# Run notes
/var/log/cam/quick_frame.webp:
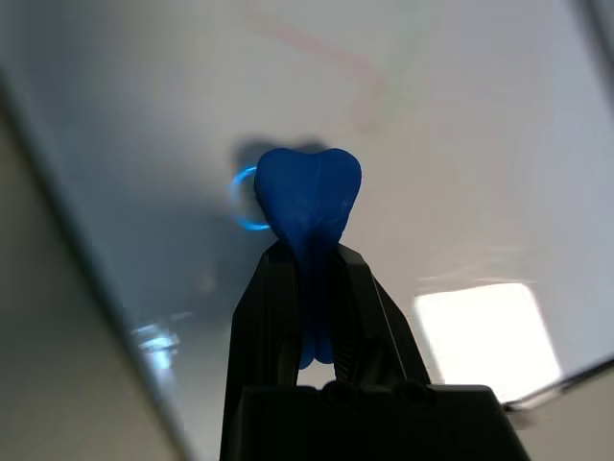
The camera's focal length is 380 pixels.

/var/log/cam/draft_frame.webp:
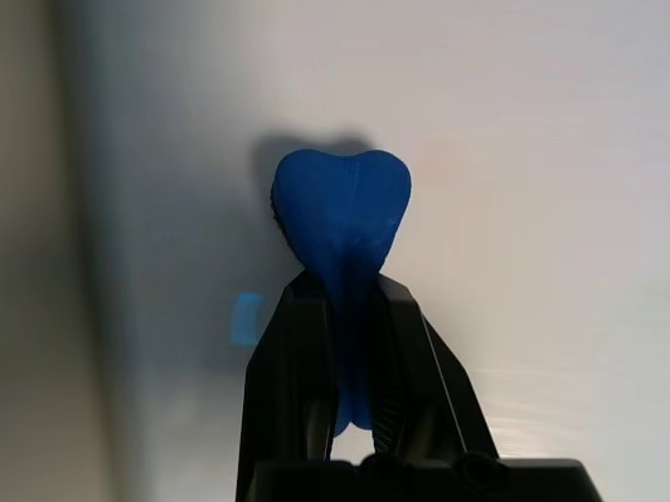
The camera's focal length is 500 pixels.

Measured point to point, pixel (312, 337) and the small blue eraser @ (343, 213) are 4.3 cm apart.
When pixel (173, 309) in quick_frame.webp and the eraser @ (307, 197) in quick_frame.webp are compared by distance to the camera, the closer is the eraser @ (307, 197) in quick_frame.webp.
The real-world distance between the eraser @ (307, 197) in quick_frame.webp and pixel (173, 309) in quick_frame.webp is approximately 7.8 cm.
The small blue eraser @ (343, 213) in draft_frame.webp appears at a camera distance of 13.1 cm.
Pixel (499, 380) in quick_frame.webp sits 20.7 cm from the camera.
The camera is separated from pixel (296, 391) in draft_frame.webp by 8.6 cm.
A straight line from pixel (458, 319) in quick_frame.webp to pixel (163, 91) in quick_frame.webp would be 17.5 cm long.
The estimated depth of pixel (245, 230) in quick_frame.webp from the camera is 16.3 cm.
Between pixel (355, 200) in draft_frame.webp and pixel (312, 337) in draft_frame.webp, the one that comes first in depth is pixel (312, 337) in draft_frame.webp.
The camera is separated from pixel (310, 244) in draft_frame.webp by 13.1 cm.
